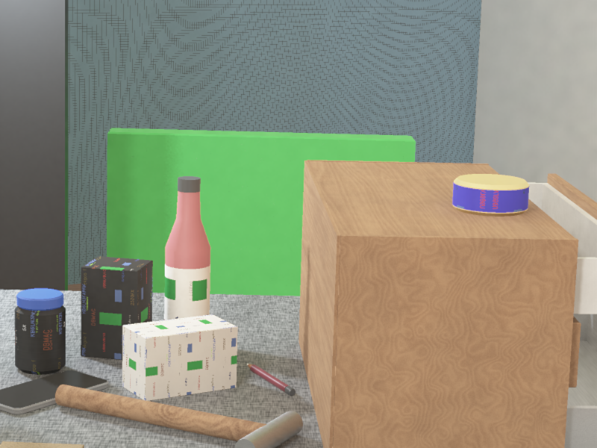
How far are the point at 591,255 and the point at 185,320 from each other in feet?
1.637

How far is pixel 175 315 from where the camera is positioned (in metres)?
1.986

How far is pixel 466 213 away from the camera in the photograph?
1.680 meters

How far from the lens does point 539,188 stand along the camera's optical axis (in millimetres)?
2032

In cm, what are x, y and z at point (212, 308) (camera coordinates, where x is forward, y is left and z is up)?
(223.5, 12.8, -12.5)

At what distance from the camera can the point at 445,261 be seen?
1.546m

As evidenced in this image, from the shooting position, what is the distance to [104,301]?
1.945 m

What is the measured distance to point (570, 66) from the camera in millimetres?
5208

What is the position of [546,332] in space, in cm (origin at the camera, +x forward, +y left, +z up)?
(156.8, -25.9, -11.3)

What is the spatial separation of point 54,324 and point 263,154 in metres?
1.902

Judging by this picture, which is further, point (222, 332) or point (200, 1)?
point (200, 1)

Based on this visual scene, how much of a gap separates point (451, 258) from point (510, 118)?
4024 millimetres

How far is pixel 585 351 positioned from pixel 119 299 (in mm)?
629

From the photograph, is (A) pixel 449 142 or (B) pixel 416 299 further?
(A) pixel 449 142

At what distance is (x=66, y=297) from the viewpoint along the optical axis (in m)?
2.270

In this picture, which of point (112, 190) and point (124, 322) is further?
point (112, 190)

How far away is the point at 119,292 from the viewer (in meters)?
1.939
